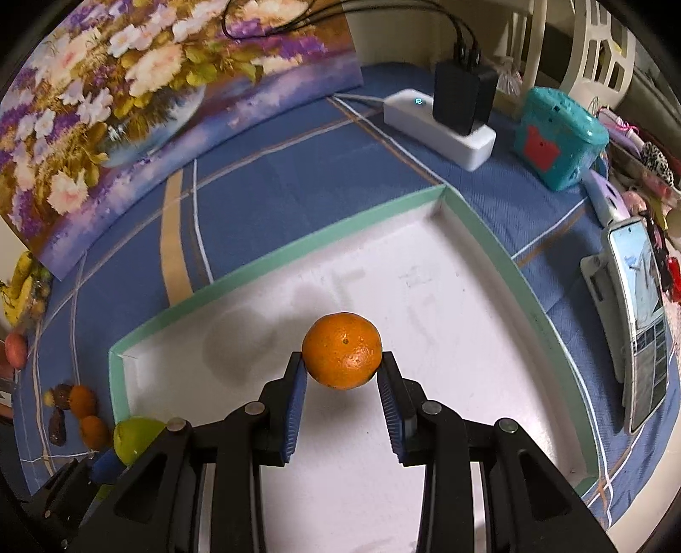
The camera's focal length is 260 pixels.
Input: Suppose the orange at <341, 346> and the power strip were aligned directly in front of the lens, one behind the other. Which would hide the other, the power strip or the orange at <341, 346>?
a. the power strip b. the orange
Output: b
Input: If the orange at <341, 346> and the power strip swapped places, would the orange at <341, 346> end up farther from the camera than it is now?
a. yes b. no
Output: a
